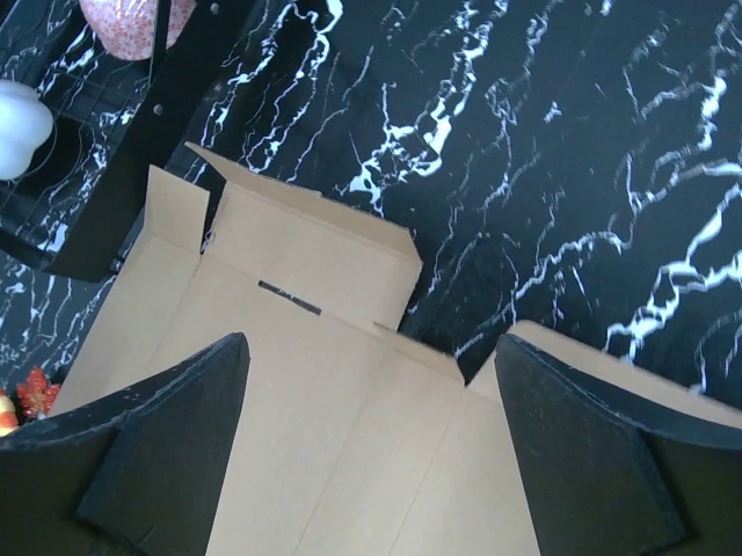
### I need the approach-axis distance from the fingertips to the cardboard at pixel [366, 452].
3.2 centimetres

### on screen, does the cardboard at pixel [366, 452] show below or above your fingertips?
Below

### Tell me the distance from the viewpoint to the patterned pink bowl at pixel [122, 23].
38.1 centimetres

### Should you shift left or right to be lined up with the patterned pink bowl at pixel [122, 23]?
Left

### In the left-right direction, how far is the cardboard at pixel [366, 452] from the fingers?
Left 0.4 centimetres

